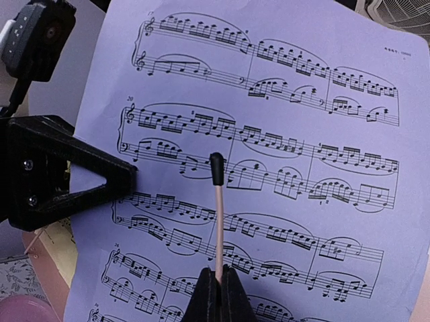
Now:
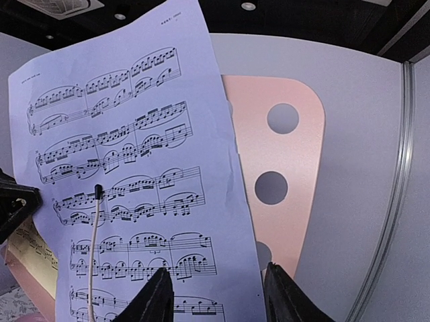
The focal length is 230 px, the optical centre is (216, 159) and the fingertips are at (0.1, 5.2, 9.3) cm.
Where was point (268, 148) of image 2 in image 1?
out of view
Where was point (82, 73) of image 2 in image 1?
[262, 21]
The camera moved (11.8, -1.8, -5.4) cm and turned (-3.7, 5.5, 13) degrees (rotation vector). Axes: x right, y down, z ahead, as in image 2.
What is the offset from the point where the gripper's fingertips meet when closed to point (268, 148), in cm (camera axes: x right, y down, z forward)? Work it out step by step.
Same point in image 1: out of view, so can't triangulate
Depth ≈ 13.1 cm
Right of the camera = (x - centre x) * depth / focal length = (268 - 216) * 13.1 / 230 = 3.0 cm
Down from the camera = (y - centre y) * depth / focal length = (148 - 159) * 13.1 / 230 = -0.6 cm
From the fingertips = (right, down, depth) - fingertips = (3.0, -0.6, 13.1) - (0.1, 5.2, 9.3) = (2.9, -5.8, 3.8) cm
Is that point where the fingertips would close? no
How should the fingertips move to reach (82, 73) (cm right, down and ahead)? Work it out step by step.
Same point in image 1: (262, 21)
Lens distortion: too large to triangulate
Depth ≈ 17.0 cm
Right of the camera ≈ -11.8 cm
Down from the camera ≈ -7.7 cm
From the fingertips = (right, down, depth) - fingertips = (-11.8, -7.7, 17.0) - (0.1, 5.2, 9.3) = (-11.9, -12.9, 7.7) cm
Is that point where the fingertips would close? no
